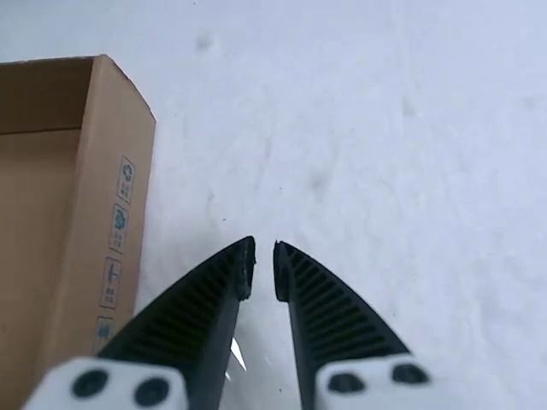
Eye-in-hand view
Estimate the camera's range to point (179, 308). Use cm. Somewhere near 10.0 centimeters.
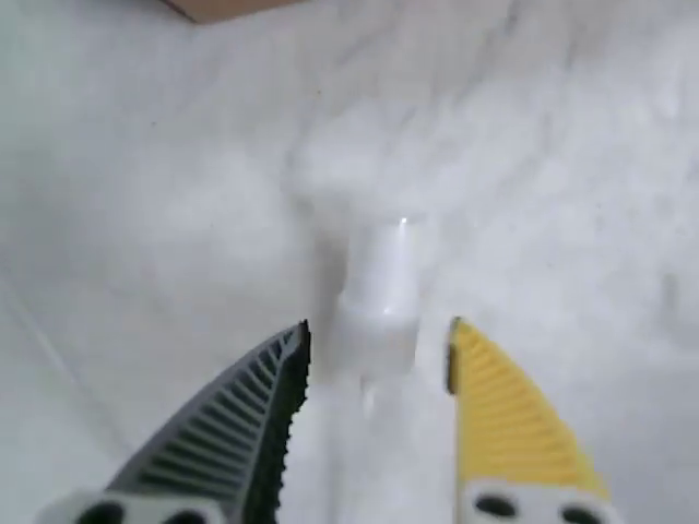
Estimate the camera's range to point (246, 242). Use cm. Somewhere near 13.9 centimeters.
